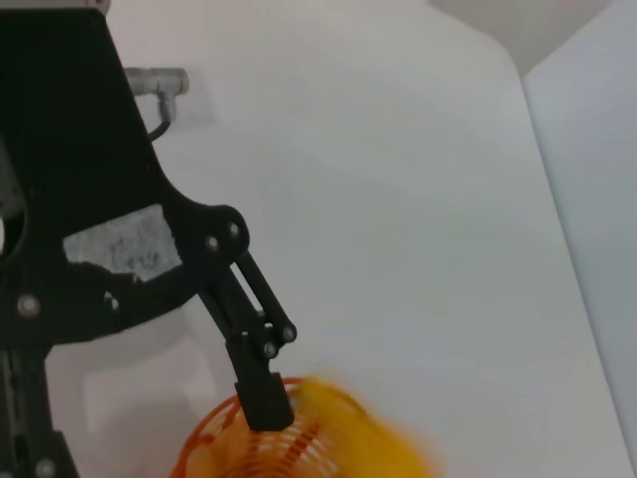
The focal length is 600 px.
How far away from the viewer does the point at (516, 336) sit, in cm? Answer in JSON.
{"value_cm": 40.3}

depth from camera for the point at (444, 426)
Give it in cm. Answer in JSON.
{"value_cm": 33.6}

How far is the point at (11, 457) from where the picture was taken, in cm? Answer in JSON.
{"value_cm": 13.1}

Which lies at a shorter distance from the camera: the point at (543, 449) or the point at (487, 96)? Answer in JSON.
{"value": "point at (543, 449)"}

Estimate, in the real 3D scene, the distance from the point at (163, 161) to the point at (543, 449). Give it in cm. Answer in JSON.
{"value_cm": 27.9}

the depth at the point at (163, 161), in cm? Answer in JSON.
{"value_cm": 32.4}

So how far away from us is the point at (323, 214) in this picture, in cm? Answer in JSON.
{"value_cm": 36.5}

